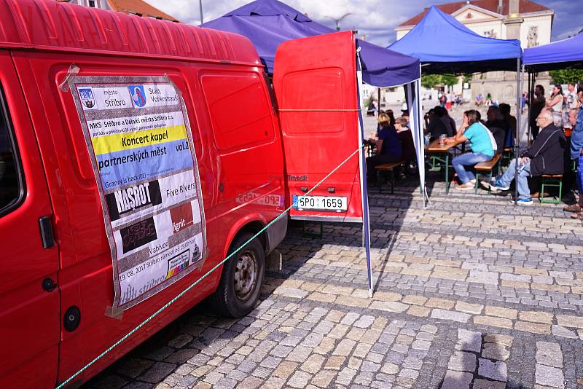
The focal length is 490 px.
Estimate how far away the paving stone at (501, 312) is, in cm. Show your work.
Endpoints: (485, 309), (516, 314)
Real size ≈ 31.1 cm
Size in pixels = √((516 - 485)² + (314 - 309)²) = 31 px
Distance = focal length × real size / size in pixels = 490 × 31.1 / 31 = 491.6 cm
